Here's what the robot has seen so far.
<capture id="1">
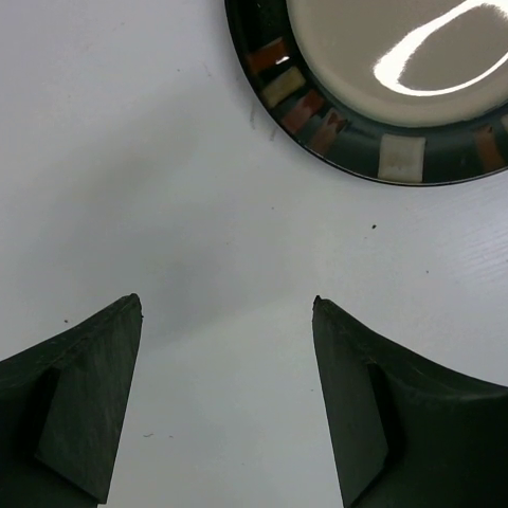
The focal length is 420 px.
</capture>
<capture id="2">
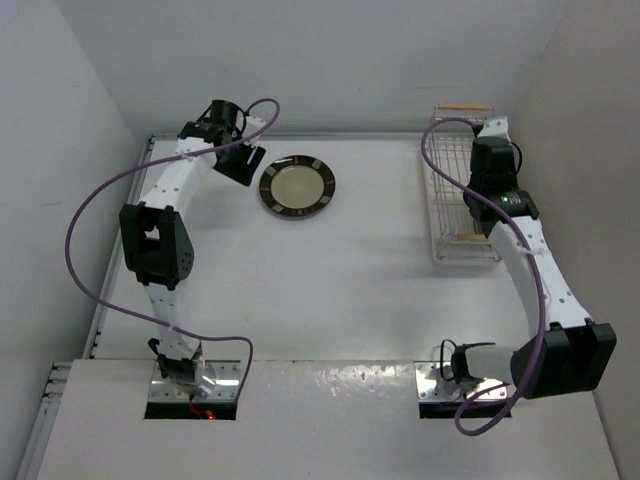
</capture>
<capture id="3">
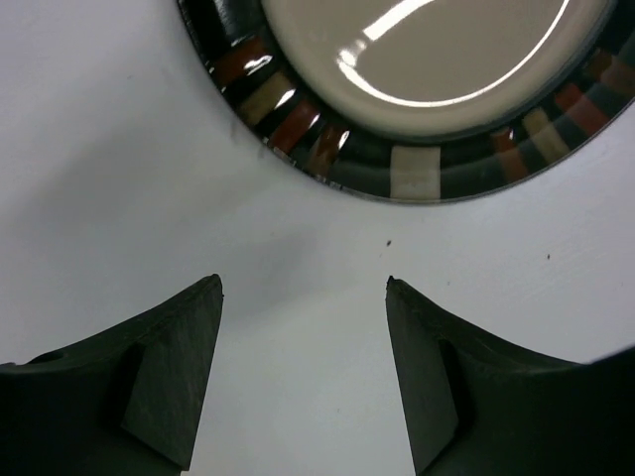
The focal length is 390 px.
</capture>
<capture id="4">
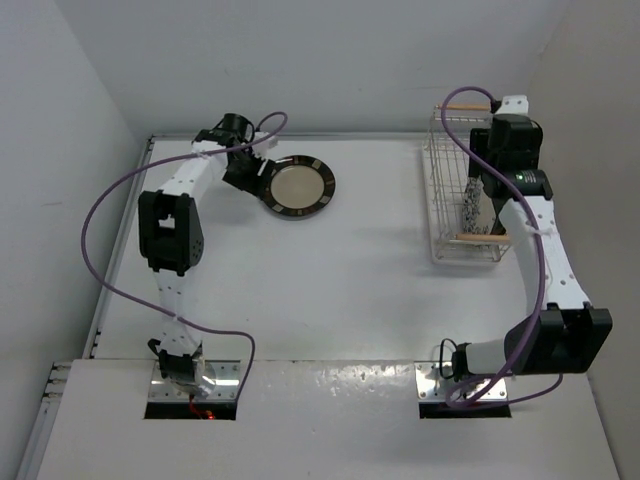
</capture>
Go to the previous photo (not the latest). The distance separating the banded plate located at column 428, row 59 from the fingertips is 4.8 inches.
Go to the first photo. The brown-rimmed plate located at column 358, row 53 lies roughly 6.8 inches from the fingertips.
